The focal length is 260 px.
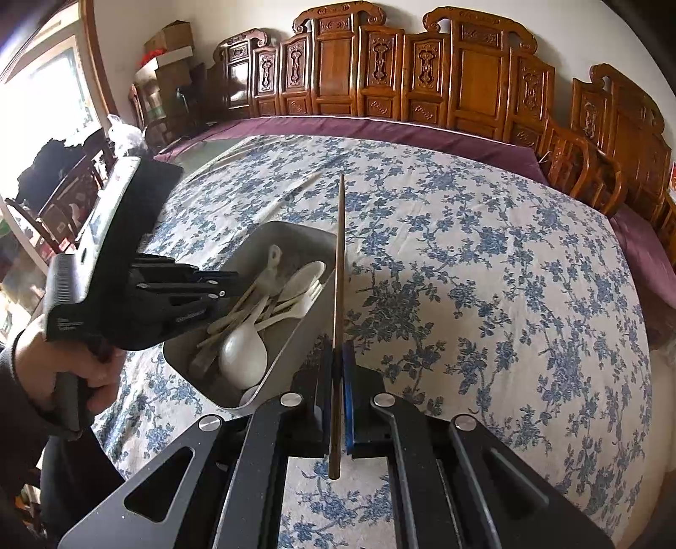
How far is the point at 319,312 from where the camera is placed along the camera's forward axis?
246mm

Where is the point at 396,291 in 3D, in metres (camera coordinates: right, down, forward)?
(0.070, 0.007, 0.296)

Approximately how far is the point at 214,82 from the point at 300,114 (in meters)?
0.835

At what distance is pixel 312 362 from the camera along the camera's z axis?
0.251 m

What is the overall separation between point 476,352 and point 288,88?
156.0 cm

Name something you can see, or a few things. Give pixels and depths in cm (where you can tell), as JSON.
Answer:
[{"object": "floral tablecloth", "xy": [486, 296], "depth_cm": 27.7}, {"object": "single brown chopstick", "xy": [339, 270]}]

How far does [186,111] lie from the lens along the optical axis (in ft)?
4.082

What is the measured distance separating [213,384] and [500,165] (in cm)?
98.7

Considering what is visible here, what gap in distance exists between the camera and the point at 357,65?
93.3 centimetres

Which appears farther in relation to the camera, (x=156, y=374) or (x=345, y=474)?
(x=156, y=374)

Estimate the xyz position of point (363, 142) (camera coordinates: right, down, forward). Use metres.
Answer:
(0.069, -0.359, 0.582)

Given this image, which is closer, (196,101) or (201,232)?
(201,232)

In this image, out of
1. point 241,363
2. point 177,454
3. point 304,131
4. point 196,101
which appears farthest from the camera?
point 196,101

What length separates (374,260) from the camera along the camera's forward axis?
0.328 meters

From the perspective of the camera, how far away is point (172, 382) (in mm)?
243

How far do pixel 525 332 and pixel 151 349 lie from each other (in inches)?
18.34

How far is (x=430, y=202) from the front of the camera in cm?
39.9

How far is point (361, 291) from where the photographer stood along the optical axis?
0.301m
